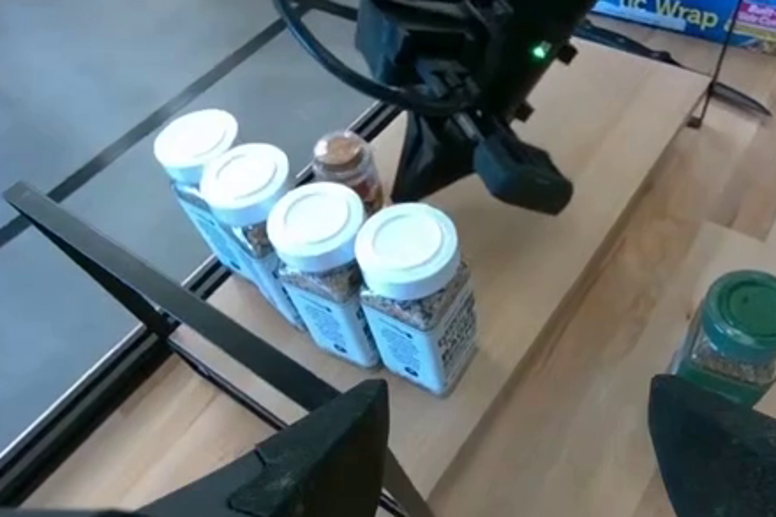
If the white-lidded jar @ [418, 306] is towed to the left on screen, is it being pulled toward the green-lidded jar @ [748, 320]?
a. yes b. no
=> b
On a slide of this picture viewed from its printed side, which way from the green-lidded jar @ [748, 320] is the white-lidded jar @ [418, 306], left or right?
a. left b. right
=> a
